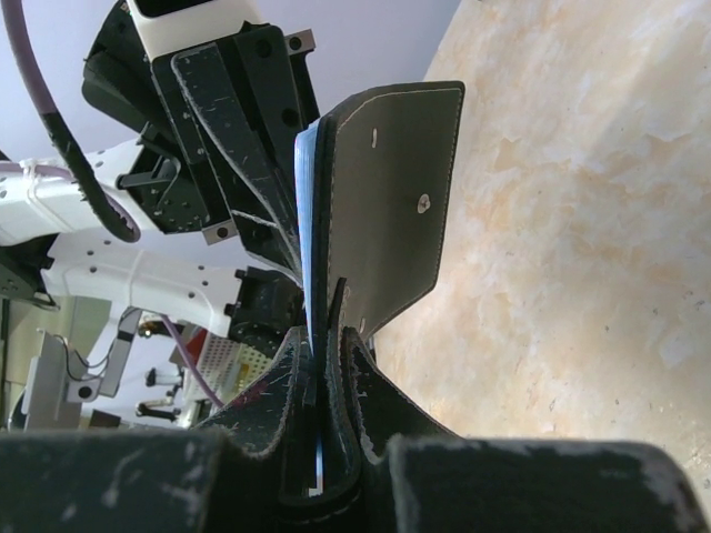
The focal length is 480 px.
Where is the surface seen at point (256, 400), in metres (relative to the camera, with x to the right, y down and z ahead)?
(-0.018, 0.025, 0.087)

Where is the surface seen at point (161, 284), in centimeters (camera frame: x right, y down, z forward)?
(-20.4, 1.9, 49.8)

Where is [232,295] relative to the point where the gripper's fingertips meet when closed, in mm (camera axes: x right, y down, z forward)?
(-124, 10, 366)

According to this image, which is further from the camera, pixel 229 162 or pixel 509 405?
pixel 509 405

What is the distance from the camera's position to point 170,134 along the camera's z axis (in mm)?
316

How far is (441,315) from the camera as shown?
399 millimetres

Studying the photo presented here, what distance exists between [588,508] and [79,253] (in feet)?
1.77

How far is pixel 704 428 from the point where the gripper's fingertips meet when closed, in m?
0.14

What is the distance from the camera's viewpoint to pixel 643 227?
232 millimetres

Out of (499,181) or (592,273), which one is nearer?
(592,273)

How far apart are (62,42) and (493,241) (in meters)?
0.65

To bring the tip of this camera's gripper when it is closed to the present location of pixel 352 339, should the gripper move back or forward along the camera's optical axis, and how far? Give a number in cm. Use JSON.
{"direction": "back", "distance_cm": 2.2}

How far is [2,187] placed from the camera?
0.40 metres

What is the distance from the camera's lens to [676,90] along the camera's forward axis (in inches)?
9.40

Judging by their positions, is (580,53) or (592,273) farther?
(580,53)

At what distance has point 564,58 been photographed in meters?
0.34

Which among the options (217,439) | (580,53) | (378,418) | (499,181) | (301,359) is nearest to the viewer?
(217,439)

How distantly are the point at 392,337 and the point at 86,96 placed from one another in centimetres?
32.9

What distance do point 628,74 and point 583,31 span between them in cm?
7.4

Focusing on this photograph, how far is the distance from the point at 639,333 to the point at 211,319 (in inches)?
16.10

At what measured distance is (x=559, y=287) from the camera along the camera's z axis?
27.5 centimetres

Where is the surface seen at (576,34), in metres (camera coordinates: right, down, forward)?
(0.153, -0.161, 0.337)

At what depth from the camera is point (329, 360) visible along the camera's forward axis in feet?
0.36

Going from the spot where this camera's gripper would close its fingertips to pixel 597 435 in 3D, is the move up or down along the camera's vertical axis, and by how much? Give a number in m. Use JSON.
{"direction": "down", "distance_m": 0.056}

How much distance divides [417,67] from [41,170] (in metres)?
0.51

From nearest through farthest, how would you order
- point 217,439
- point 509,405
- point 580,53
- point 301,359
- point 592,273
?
point 217,439 → point 301,359 → point 592,273 → point 509,405 → point 580,53

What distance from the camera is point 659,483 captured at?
0.03m
